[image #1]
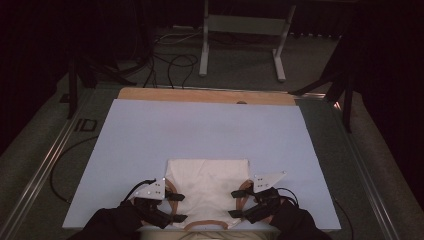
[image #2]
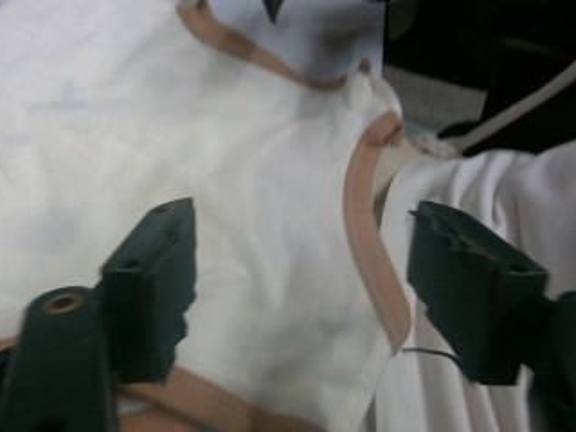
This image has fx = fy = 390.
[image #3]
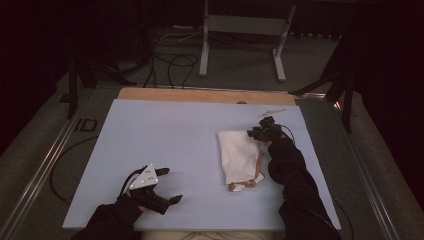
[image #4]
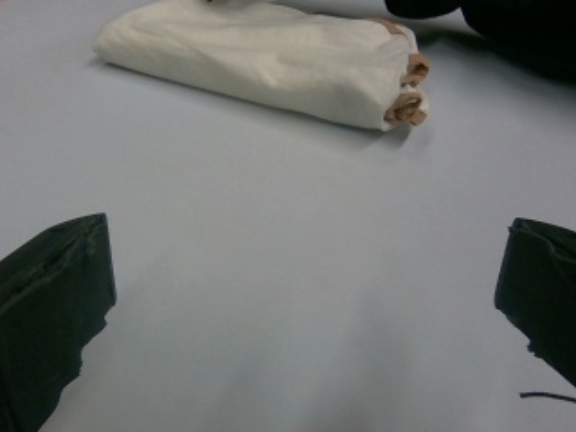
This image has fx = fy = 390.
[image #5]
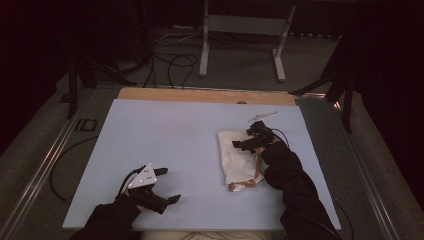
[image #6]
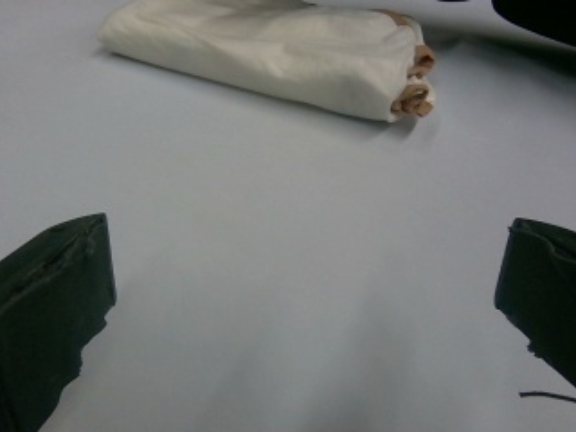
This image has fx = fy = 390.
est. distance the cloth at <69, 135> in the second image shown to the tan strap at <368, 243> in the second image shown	14.5 centimeters
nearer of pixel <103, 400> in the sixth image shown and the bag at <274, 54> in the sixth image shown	Pixel <103, 400> in the sixth image shown
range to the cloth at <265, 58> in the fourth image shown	24.5 centimeters
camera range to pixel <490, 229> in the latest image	19.1 centimeters
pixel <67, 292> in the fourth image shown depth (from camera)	6.9 centimeters
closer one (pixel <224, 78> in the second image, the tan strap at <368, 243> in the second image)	The tan strap at <368, 243> in the second image
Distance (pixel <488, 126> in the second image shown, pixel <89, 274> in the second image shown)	32.2 centimeters
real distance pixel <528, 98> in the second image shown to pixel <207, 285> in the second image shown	29.6 centimeters
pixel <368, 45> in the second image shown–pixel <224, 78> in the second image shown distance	13.2 centimeters
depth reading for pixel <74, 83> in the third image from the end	25.6 centimeters
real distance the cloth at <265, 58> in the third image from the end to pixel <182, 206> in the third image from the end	11.8 centimeters
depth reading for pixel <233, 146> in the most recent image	21.6 centimeters
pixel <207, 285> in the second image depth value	14.7 centimeters
